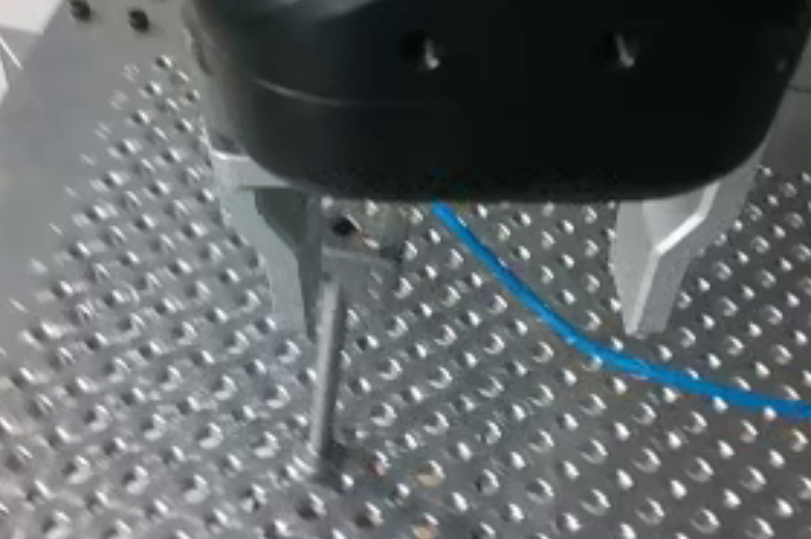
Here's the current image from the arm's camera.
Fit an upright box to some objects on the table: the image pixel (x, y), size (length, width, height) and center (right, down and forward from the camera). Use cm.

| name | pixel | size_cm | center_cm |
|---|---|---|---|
| gray metal rod | [331, 314] | [0.9, 0.5, 10.4] | [-2.5, 3.8, 27.4] |

